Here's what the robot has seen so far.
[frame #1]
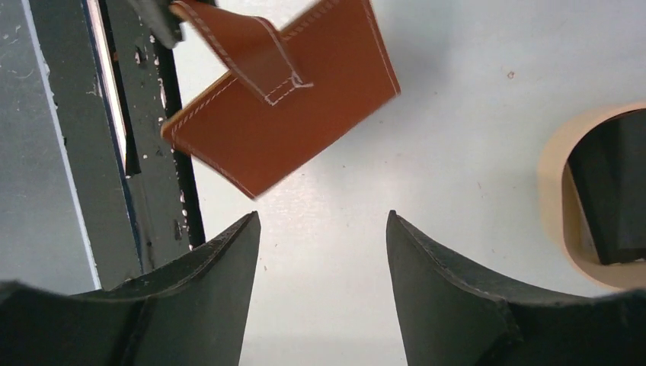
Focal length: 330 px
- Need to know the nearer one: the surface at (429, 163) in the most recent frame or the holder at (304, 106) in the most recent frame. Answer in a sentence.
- Between the surface at (429, 163) in the most recent frame and the holder at (304, 106) in the most recent frame, the one more in the foreground is the holder at (304, 106) in the most recent frame.
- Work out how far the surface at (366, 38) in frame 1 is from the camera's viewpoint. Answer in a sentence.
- The surface at (366, 38) in frame 1 lies at roughly 147 millimetres from the camera.
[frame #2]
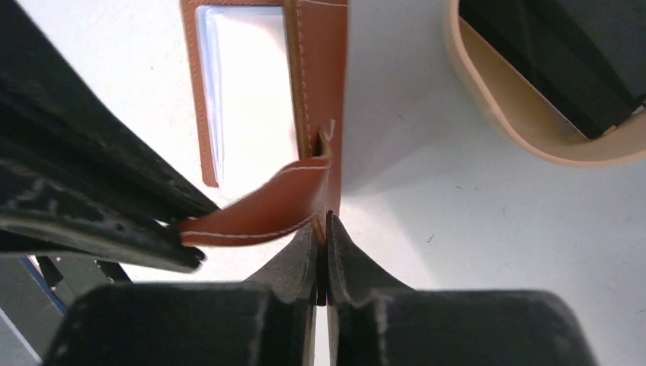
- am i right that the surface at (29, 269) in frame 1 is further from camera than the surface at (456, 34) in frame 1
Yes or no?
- Yes
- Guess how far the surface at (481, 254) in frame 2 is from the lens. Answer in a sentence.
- Relative to the camera, the surface at (481, 254) in frame 2 sits at a depth of 183 millimetres.
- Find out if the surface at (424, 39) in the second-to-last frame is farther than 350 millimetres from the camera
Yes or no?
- No
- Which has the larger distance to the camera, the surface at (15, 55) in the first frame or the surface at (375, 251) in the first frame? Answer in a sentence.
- Depth comparison of the surface at (15, 55) in the first frame and the surface at (375, 251) in the first frame: the farther is the surface at (15, 55) in the first frame.
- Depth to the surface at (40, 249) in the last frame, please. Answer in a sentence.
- The distance from the camera to the surface at (40, 249) in the last frame is 68 millimetres.
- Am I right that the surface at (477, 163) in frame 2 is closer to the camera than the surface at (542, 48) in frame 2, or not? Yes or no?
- No
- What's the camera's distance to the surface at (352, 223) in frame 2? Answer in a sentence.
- The surface at (352, 223) in frame 2 is at a depth of 195 millimetres.
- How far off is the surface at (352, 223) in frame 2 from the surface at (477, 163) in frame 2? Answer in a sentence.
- The actual distance between the surface at (477, 163) in frame 2 and the surface at (352, 223) in frame 2 is close to 75 millimetres.
